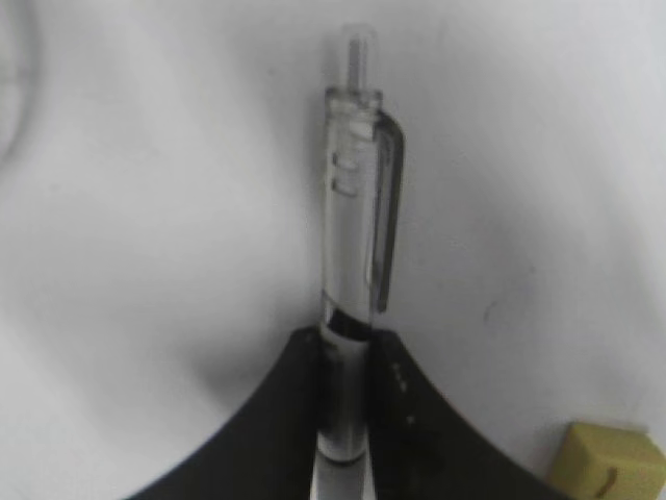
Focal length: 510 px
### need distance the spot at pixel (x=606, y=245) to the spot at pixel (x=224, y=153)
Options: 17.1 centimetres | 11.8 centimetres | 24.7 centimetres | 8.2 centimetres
8.2 centimetres

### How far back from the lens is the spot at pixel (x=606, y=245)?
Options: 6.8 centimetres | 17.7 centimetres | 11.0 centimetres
11.0 centimetres

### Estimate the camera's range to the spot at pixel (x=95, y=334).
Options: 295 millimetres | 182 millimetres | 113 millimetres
113 millimetres

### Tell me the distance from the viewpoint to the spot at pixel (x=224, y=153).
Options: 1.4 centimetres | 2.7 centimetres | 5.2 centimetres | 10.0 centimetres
10.0 centimetres

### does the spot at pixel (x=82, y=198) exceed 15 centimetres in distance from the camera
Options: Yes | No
No

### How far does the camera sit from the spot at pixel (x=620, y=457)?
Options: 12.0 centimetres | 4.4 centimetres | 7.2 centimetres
12.0 centimetres

